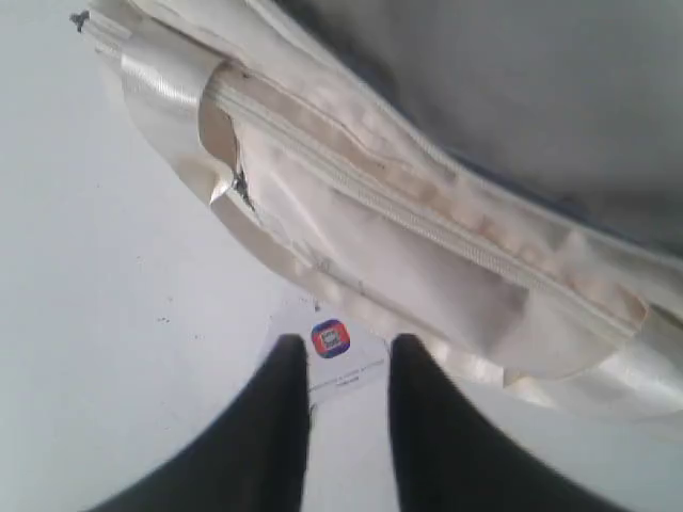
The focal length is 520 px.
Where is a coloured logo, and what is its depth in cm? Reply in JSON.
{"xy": [326, 346], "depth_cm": 10.7}
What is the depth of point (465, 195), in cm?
18.2
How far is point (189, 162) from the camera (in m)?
0.294
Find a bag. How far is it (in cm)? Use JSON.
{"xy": [535, 277], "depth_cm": 22.0}
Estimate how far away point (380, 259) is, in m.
0.244
